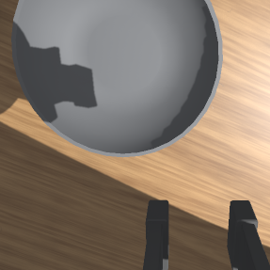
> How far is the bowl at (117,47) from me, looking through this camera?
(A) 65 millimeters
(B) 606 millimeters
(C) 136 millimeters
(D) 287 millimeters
D
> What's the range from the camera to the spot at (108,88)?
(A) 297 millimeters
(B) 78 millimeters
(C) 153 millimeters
A
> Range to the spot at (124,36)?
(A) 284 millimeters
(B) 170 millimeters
A
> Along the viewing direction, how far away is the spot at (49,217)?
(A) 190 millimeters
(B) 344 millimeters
B
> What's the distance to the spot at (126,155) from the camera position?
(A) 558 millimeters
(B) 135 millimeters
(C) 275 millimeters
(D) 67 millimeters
C
